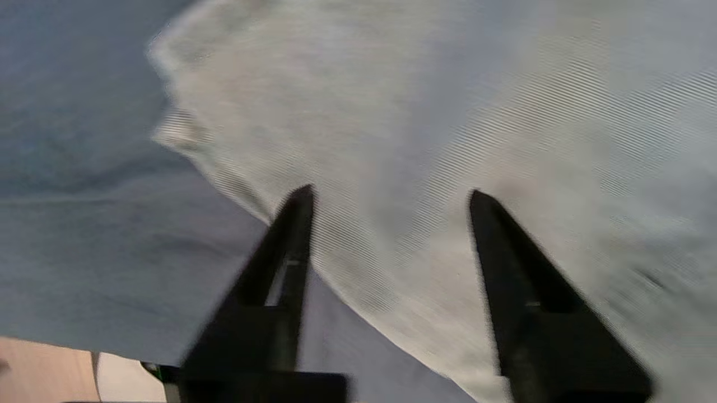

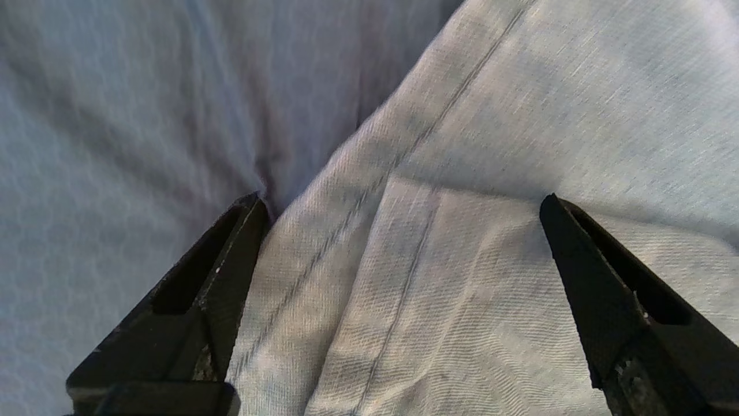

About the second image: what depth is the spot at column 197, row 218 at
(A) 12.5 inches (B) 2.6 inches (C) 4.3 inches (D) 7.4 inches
C
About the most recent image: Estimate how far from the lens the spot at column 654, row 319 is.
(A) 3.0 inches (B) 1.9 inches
A
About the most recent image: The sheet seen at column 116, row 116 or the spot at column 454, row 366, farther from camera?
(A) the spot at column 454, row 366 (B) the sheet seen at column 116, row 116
A
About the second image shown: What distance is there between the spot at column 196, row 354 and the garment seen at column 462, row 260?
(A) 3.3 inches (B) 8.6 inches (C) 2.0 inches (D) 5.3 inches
A
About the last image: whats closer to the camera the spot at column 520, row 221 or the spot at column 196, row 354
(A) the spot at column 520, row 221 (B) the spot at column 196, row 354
B
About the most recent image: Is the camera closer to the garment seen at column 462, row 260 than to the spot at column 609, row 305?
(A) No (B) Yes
A
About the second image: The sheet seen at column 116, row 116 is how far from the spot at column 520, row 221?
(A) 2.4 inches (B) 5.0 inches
B
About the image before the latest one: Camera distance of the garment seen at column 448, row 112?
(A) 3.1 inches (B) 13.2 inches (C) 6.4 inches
C
